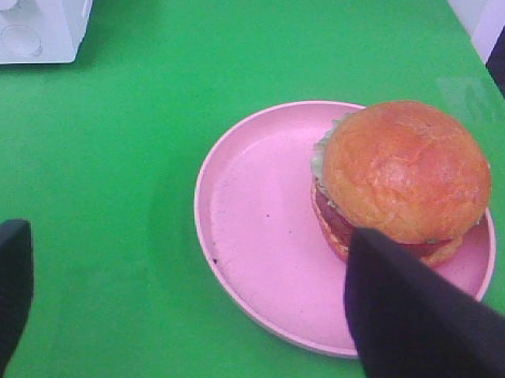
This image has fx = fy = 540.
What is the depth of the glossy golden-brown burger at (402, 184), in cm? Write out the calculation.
Physical span ≈ 10.2 cm
Endpoints: (315, 184), (490, 184)
Apparent span = 490 − 315 = 175 px
Distance from the camera = focal length × physical span ÷ apparent span = 540 × 10.2 ÷ 175 = 31.5 cm
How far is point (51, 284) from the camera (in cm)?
37.5
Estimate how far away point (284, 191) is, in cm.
41.4
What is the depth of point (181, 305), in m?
0.36
